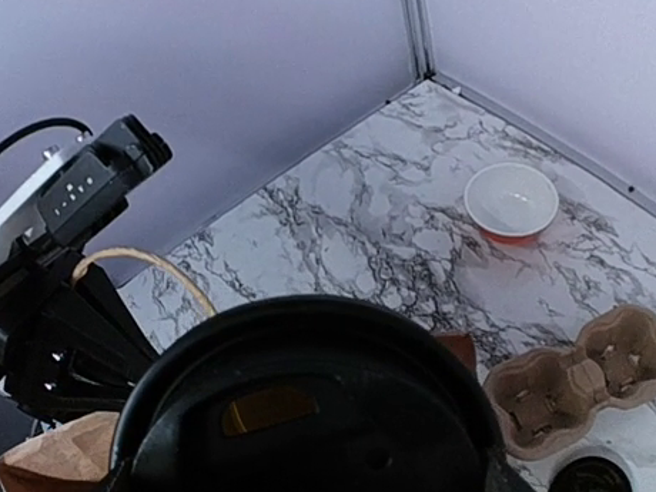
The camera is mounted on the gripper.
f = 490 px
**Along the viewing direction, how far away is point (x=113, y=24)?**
0.529 meters

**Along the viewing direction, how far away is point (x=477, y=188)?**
0.604 meters

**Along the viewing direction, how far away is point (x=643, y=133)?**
0.546 meters

